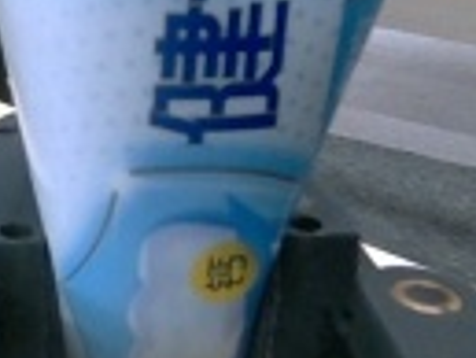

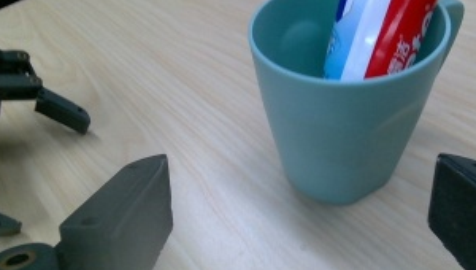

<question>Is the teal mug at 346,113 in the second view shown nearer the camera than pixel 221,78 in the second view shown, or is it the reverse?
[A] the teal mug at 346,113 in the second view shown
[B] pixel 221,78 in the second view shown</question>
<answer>[A] the teal mug at 346,113 in the second view shown</answer>
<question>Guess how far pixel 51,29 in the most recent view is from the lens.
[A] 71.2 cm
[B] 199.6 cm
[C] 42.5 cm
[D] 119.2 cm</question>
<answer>[C] 42.5 cm</answer>
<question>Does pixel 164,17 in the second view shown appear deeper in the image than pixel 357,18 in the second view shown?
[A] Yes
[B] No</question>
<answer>[A] Yes</answer>
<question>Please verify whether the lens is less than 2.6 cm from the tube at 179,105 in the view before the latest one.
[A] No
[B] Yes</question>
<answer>[A] No</answer>
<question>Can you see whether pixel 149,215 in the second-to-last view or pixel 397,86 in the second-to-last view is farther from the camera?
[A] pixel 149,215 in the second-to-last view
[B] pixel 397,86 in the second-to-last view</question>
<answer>[B] pixel 397,86 in the second-to-last view</answer>
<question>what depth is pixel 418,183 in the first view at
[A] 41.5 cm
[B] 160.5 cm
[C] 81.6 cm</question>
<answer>[B] 160.5 cm</answer>
